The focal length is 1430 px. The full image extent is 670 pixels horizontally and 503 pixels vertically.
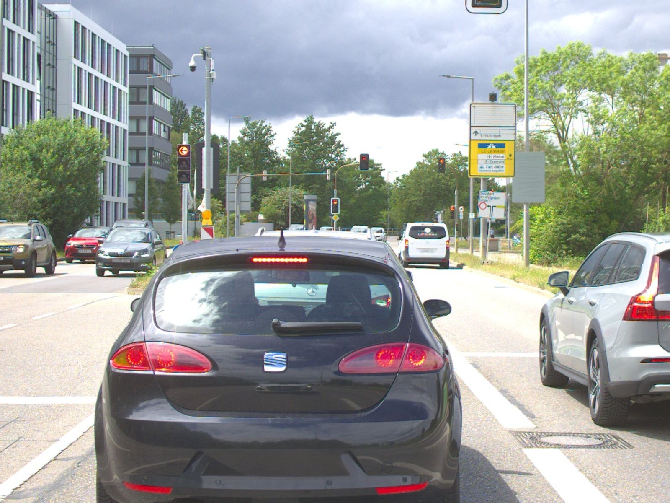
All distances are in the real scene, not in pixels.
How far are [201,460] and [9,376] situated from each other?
872 centimetres

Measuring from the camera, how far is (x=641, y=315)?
10312 mm

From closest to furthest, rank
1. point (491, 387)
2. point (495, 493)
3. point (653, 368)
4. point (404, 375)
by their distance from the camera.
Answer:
point (404, 375) < point (495, 493) < point (653, 368) < point (491, 387)

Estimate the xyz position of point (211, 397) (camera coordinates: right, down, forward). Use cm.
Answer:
(-54, 64, 628)

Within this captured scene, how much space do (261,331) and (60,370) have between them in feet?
28.2

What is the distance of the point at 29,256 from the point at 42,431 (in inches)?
1223

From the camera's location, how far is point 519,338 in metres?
20.1

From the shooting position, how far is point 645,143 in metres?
78.7

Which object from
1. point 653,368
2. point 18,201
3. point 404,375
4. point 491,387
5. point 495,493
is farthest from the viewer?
point 18,201

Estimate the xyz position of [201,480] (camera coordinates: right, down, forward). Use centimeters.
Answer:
(-58, 99, 627)

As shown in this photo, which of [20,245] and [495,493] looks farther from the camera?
[20,245]

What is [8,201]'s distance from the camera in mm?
51434

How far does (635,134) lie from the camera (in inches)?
3073

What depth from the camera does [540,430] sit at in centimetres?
1077

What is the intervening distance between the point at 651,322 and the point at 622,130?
234 feet

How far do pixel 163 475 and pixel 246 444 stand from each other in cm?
38

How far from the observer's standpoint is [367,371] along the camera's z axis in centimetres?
641

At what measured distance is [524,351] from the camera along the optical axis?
707 inches

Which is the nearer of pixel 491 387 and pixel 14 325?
pixel 491 387

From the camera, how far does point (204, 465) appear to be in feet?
20.8

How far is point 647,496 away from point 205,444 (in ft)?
9.83

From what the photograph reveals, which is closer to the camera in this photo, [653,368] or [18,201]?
[653,368]

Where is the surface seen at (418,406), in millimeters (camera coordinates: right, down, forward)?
(372, 684, 6377)
